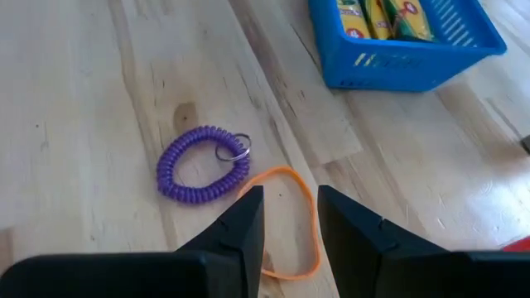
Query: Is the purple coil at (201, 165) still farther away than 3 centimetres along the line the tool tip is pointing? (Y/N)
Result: Y.
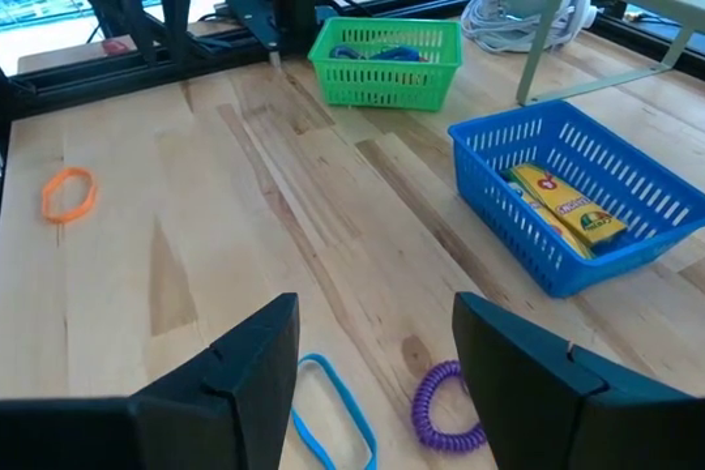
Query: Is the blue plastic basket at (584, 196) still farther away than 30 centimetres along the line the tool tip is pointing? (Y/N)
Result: N.
